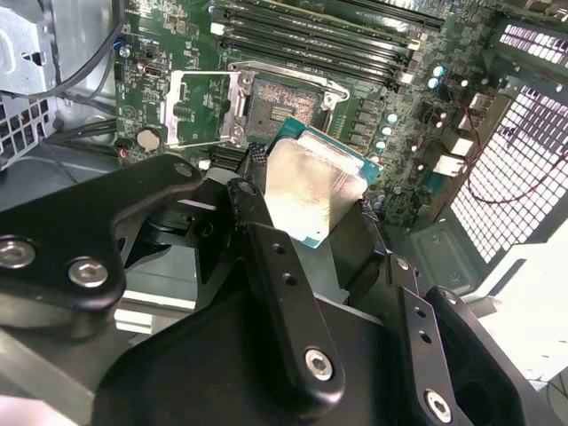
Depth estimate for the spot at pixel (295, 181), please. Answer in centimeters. It's 14.4 centimeters away.
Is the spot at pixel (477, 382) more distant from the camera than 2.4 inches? Yes.
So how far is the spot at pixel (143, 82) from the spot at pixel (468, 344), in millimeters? Estimated: 296 millimeters.
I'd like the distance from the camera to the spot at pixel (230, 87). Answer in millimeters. Maybe 282 millimeters.
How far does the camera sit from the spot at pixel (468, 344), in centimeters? It's 9.7 centimeters away.
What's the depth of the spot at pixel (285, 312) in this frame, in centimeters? It's about 6.8 centimeters away.
